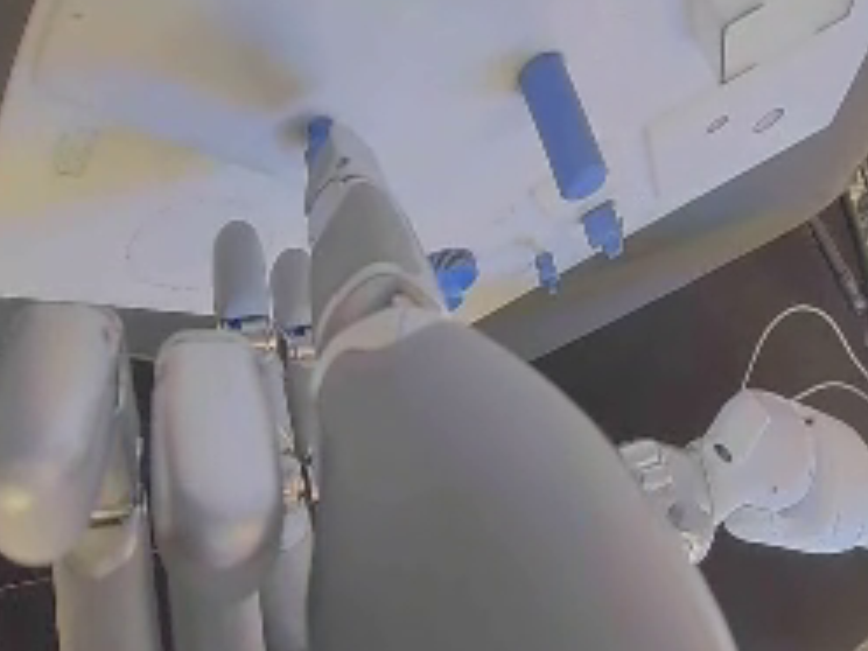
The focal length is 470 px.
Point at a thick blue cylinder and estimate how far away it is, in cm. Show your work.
Pixel: (568, 141)
Endpoints: (536, 57), (589, 194)
Span in the image = √((589 - 536)² + (194 - 57)²) = 147 px
Real span ≈ 4.1 cm
Distance = focal length · real span / span in the image = 470 · 4.1 / 147 = 13.1 cm
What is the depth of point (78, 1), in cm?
7.8
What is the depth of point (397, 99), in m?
0.153
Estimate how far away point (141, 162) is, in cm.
13.5
